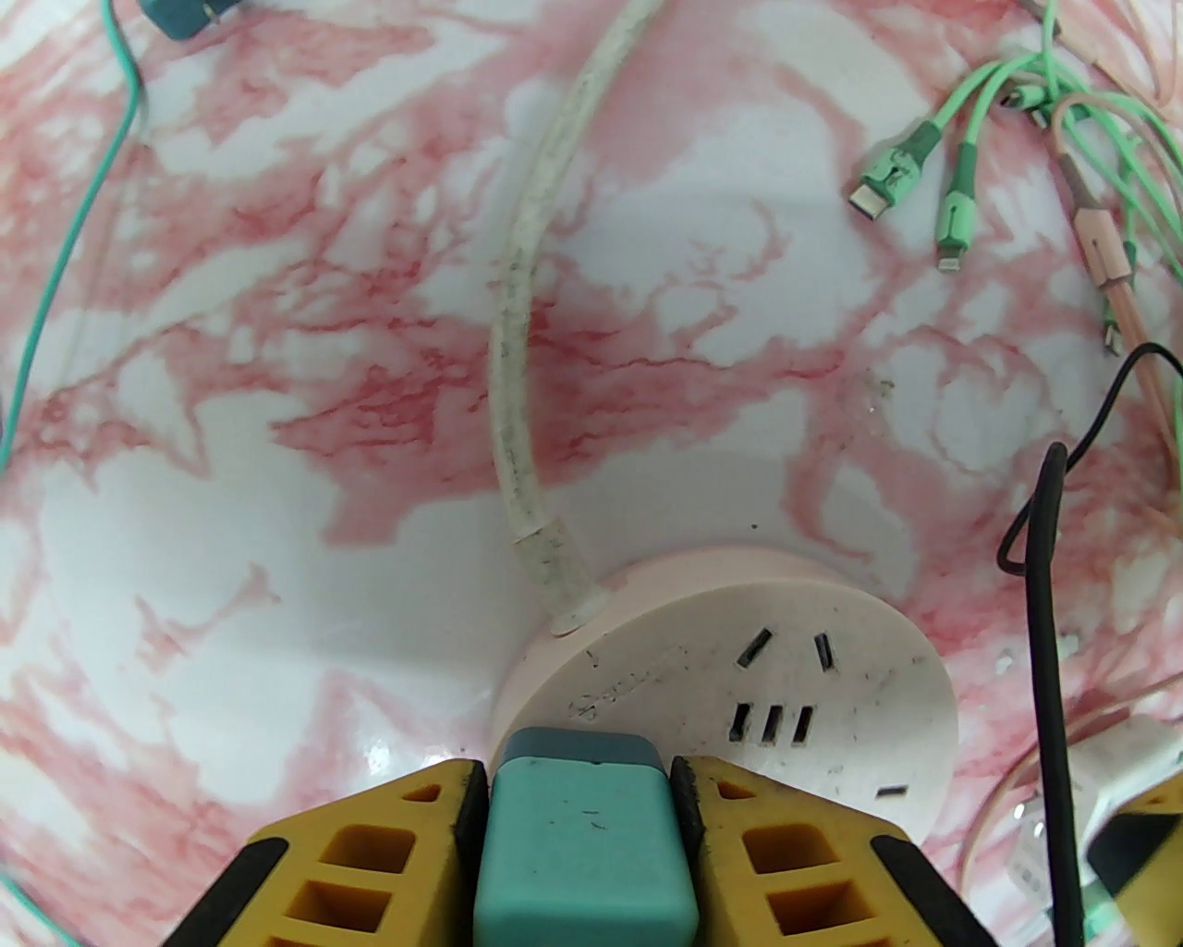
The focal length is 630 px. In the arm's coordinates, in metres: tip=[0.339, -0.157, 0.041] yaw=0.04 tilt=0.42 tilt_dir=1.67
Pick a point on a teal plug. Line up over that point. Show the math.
Teal plug: at (582, 852)
Spot straight below the gripper: (541, 764)
Error right in the image ≈ 0.006 m
Error up in the image ≈ 0.003 m
Image right, in the arm's axes = (cos(yaw), sin(yaw)) = (cos(0.04), sin(0.04)) = (0.999, 0.040)
Image up, in the arm's axes = (-sin(yaw), cos(yaw)) = (-0.040, 0.999)
Move = error right * image right + error up * image up = 0.006 * (0.999, 0.040) + 0.003 * (-0.040, 0.999) = (0.006, 0.003) m
New position = tip + move = (0.339, -0.157) + (0.006, 0.003) = (0.345, -0.154) m
Length of the move = sqrt(0.006^2 + 0.003^2) = 0.007 m
Lined up to begin with (within 0.02 m)? 0.007 < 0.02, so yes
